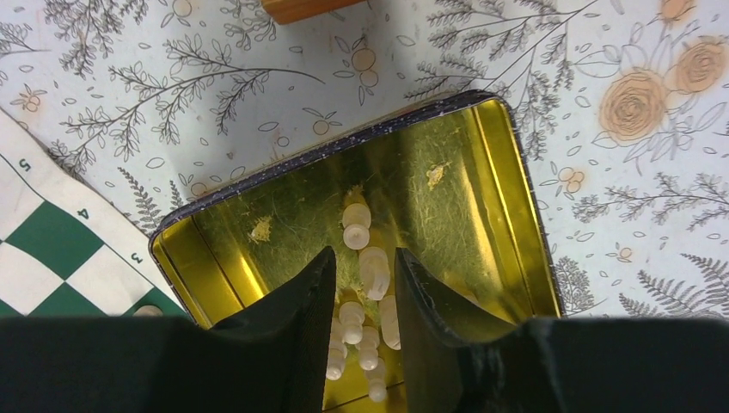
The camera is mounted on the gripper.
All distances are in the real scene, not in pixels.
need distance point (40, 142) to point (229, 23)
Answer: 12.1 cm
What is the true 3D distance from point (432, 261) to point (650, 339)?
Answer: 19.7 cm
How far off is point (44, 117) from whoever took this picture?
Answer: 19.5 cm
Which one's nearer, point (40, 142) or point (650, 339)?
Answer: point (650, 339)
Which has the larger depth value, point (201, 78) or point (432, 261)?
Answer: point (432, 261)
